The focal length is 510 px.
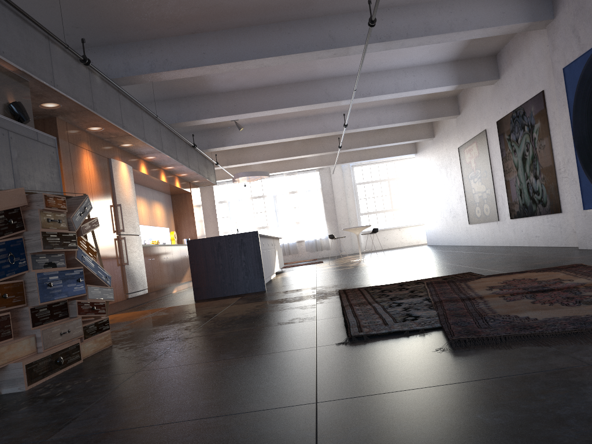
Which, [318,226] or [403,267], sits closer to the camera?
[403,267]

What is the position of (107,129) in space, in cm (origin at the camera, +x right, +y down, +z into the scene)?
(-309, -153, 752)

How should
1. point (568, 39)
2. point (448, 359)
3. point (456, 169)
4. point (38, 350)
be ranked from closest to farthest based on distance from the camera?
point (448, 359) < point (38, 350) < point (568, 39) < point (456, 169)

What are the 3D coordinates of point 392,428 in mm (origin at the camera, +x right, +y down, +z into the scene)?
(242, 633, 1658)

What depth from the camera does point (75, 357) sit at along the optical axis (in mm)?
3660

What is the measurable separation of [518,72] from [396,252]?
7.94 metres

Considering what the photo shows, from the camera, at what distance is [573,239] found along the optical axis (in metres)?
8.42

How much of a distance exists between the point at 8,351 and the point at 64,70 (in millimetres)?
4055

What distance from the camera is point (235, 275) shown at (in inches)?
319

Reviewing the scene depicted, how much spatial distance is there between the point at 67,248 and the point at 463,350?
2927 mm

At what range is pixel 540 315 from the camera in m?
3.00

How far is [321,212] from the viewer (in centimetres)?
2181

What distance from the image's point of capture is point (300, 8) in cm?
726

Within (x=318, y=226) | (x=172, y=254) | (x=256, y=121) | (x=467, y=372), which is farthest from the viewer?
(x=318, y=226)

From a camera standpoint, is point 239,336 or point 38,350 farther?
point 239,336

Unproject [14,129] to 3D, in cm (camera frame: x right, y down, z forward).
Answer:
(-281, -96, 475)

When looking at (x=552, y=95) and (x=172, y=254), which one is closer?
(x=552, y=95)

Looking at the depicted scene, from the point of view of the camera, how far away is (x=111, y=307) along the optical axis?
7.69 m

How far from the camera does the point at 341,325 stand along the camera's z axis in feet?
12.4

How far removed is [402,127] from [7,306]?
569 inches

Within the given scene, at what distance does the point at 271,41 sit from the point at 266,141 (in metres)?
5.92

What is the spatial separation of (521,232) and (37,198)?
9.25m

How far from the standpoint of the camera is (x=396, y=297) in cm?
488
